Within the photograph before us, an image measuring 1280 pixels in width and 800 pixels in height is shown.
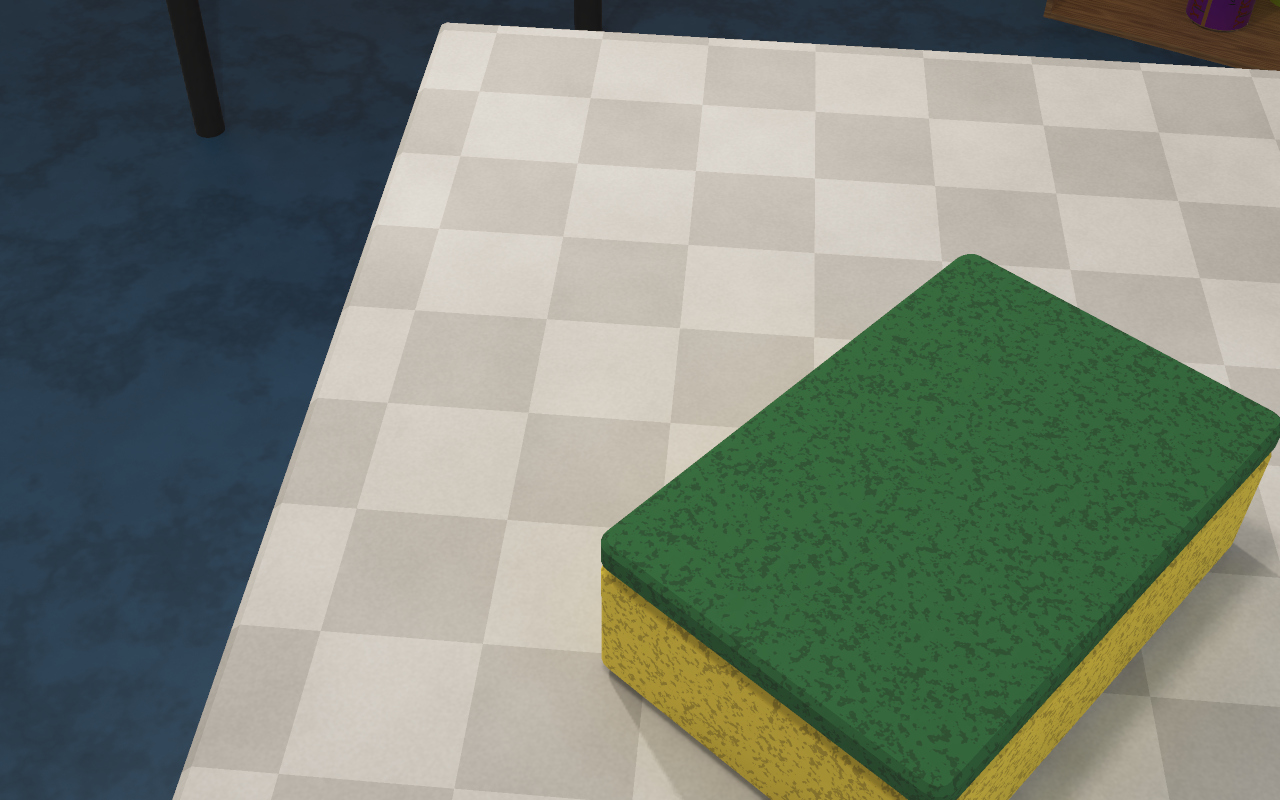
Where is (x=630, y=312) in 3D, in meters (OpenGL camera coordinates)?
(-0.002, 0.019, -0.323)

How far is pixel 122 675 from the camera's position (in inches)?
39.53

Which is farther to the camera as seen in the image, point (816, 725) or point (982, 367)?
point (982, 367)

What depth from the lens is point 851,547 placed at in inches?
9.22

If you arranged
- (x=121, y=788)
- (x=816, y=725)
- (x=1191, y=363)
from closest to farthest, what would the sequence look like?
(x=816, y=725) → (x=1191, y=363) → (x=121, y=788)

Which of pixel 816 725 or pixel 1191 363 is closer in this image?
pixel 816 725

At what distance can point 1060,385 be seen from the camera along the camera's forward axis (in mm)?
261

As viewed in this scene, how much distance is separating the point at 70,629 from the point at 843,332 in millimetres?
850

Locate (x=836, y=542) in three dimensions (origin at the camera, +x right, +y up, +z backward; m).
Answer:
(0.031, -0.022, -0.235)

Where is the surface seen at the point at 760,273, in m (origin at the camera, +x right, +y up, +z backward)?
(0.027, 0.028, -0.333)

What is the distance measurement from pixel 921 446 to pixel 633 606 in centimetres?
5.6

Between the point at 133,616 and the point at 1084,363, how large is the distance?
35.36 inches

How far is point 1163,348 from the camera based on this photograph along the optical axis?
0.318m

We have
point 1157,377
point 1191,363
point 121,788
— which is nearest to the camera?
point 1157,377

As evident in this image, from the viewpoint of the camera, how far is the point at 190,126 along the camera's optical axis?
1.462 meters

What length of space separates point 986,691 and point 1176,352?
13.0 cm

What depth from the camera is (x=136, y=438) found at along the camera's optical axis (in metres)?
1.161

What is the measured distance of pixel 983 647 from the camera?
0.221 meters

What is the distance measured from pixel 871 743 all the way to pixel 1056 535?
51mm

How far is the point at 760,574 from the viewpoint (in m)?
0.230

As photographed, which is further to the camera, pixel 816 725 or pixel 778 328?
pixel 778 328

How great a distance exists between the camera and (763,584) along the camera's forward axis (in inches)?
9.01

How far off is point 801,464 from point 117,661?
87.0 centimetres
